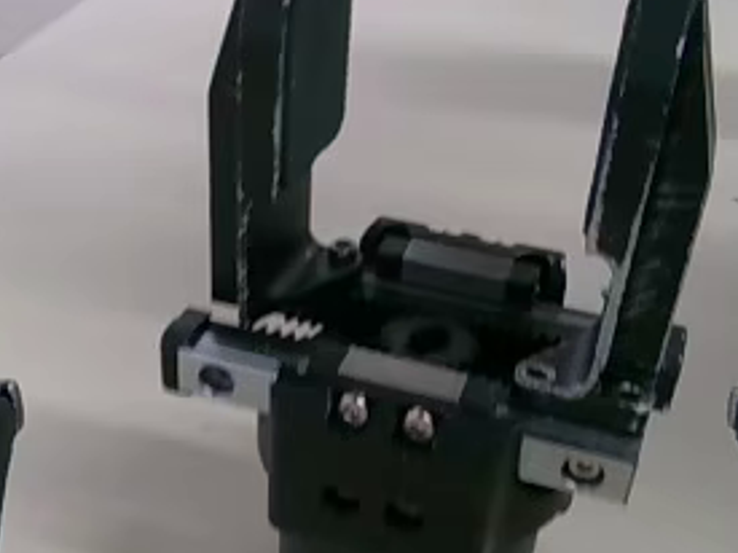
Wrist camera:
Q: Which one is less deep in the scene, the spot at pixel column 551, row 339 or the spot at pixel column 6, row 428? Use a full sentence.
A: Comparing the spot at pixel column 551, row 339 with the spot at pixel column 6, row 428, the nearer to the camera is the spot at pixel column 6, row 428.
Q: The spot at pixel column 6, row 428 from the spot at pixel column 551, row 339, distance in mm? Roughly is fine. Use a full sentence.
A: A straight line from the spot at pixel column 6, row 428 to the spot at pixel column 551, row 339 would be 108 mm long.
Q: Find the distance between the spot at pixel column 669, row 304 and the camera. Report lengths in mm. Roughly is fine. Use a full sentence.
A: The spot at pixel column 669, row 304 has a depth from the camera of 154 mm.
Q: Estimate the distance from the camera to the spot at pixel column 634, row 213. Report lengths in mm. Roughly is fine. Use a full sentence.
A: The distance from the camera to the spot at pixel column 634, row 213 is 143 mm.
